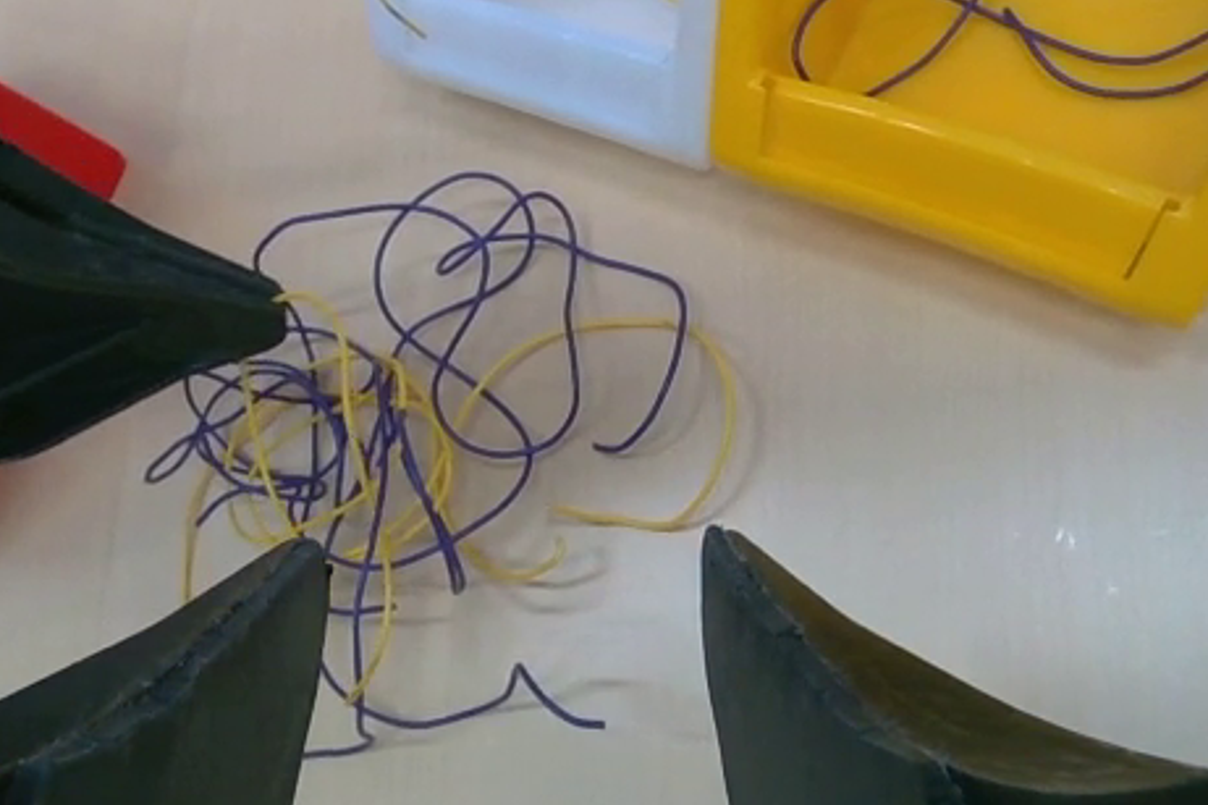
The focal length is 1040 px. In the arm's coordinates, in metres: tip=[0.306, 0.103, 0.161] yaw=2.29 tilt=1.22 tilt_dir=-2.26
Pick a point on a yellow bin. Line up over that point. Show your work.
Yellow bin: at (1109, 195)
Going straight down, the gripper lands at: (744, 646)
Error right in the picture: about 0.096 m
Error up in the picture: about 0.084 m
Picture right, in the arm's axes = (cos(yaw), sin(yaw)) = (cos(2.29), sin(2.29)) = (-0.659, 0.752)
Picture up, in the arm's axes = (-sin(yaw), cos(yaw)) = (-0.752, -0.659)
Move = error right * picture right + error up * picture up = 0.096 * (-0.659, 0.752) + 0.084 * (-0.752, -0.659) = (-0.126, 0.017) m
Goal = tip + move = (0.306, 0.103) + (-0.126, 0.017) = (0.180, 0.120) m
Length of the move = sqrt((-0.126)^2 + 0.017^2) = 0.127 m
Lined up already (within 0.02 m)? 0.127 >= 0.02, so no
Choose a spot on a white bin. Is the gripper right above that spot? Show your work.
White bin: at (562, 38)
Going straight down, the gripper lands at: (744, 646)
Error right in the picture: about -0.026 m
Error up in the picture: about 0.158 m
Picture right, in the arm's axes = (cos(yaw), sin(yaw)) = (cos(2.29), sin(2.29)) = (-0.659, 0.752)
Picture up, in the arm's axes = (-sin(yaw), cos(yaw)) = (-0.752, -0.659)
Move = error right * picture right + error up * picture up = -0.026 * (-0.659, 0.752) + 0.158 * (-0.752, -0.659) = (-0.102, -0.124) m
Goal = tip + move = (0.306, 0.103) + (-0.102, -0.124) = (0.204, -0.021) m
Length of the move = sqrt((-0.102)^2 + (-0.124)^2) = 0.161 m
Lined up (within 0.02 m)? 0.161 >= 0.02, so no
